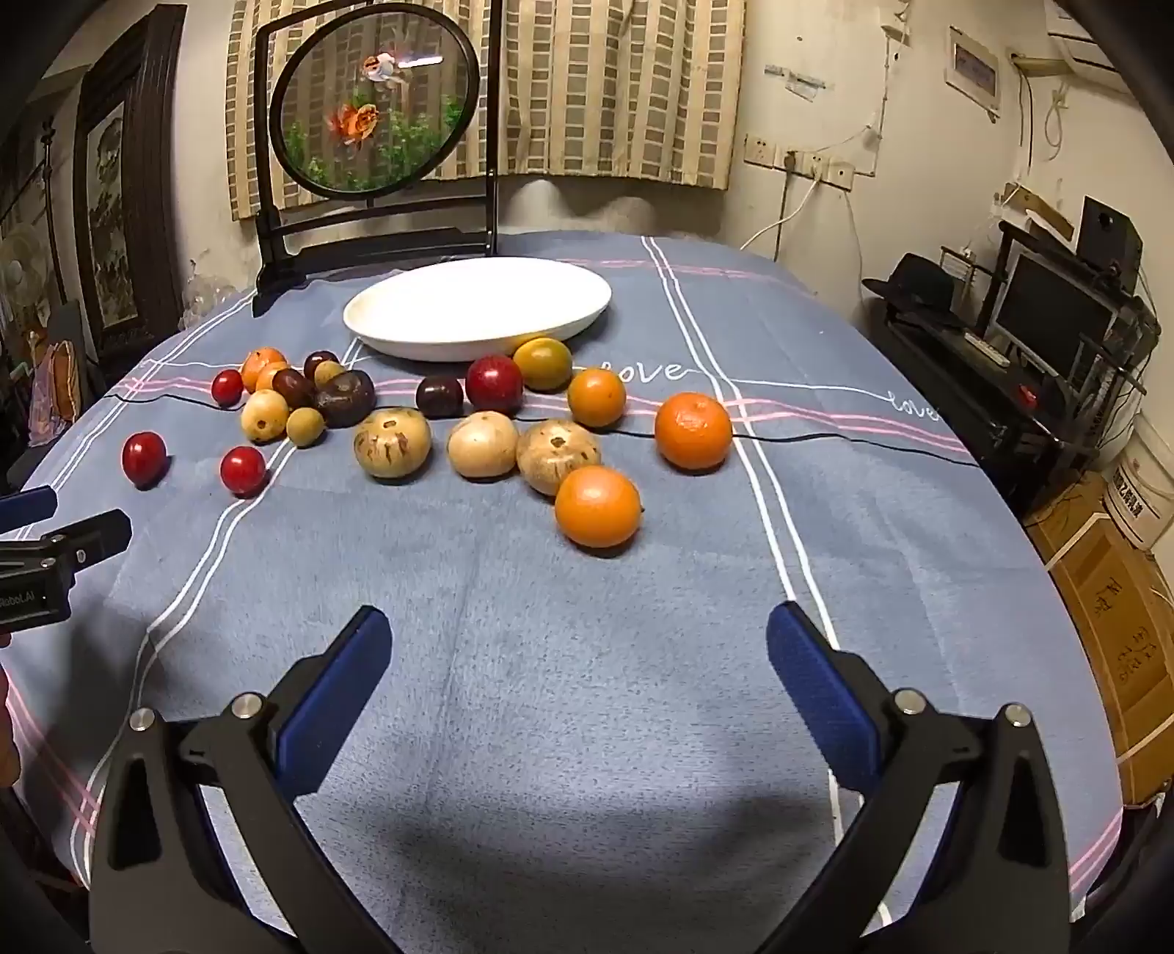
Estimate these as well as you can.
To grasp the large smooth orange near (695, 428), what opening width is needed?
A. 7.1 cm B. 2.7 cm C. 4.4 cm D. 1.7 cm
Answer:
C.
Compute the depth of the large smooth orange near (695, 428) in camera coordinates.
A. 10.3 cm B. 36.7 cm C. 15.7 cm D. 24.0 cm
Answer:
D.
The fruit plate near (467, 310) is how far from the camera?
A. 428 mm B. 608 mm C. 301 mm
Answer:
A.
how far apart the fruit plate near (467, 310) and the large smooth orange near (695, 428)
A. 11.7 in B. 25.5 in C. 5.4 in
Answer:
A.
